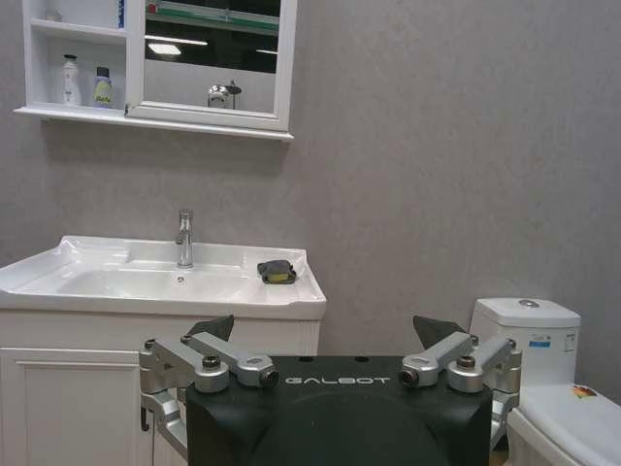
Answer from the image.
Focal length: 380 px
Input: Of the towel near (277,272) and the spot at pixel (451,186), which lies nearer to the camera?
Output: The towel near (277,272).
Input: Tell me the distance from the viewpoint to the spot at pixel (574,342).
Output: 122.2 centimetres.
Input: Judge whether the spot at pixel (454,293) lies more than 280 centimetres away from the camera. (Y/N)
Output: N.
Input: From where this photo was taken, how far away is the spot at pixel (396,137)?
Output: 121.8 centimetres.
Input: The towel near (277,272) and the spot at pixel (574,342): distance?
Output: 99.4 centimetres.
Input: What's the camera's distance to the spot at pixel (242,36)?
Output: 108.6 centimetres.
Input: I'd like the distance from the camera to the spot at pixel (379,76).
Output: 118.0 centimetres.
